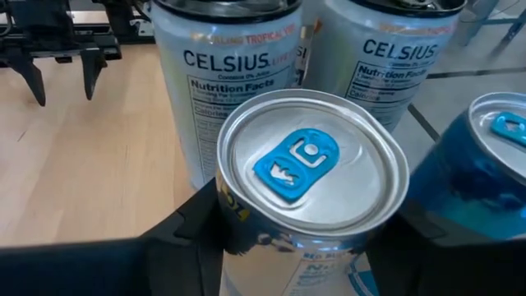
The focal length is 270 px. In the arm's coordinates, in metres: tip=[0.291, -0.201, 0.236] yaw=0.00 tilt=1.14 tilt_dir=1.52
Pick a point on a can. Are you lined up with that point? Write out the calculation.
Can: pixel (311, 165)
Going straight down, the gripper lands at: (287, 192)
Error right in the image ~ 0.000 m
Error up in the image ~ -0.014 m, ignoring height (the point only appears above the landing spot because of the viewpoint)
Image right, in the arm's axes = (cos(yaw), sin(yaw)) = (cos(0.00), sin(0.00)) = (1.000, 0.000)
Image up, in the arm's axes = (-sin(yaw), cos(yaw)) = (0.000, 1.000)
Move = error right * image right + error up * image up = 0.000 * (1.000, 0.000) + (-0.014) * (0.000, 1.000) = (0.000, -0.014) m
Target = tip + move = (0.291, -0.201) + (0.000, -0.014) = (0.291, -0.215) m
Length of the move = sqrt(0.000**2 + (-0.014)**2) = 0.014 m
Lined up (within 0.02 m)? 0.014 < 0.02, so yes
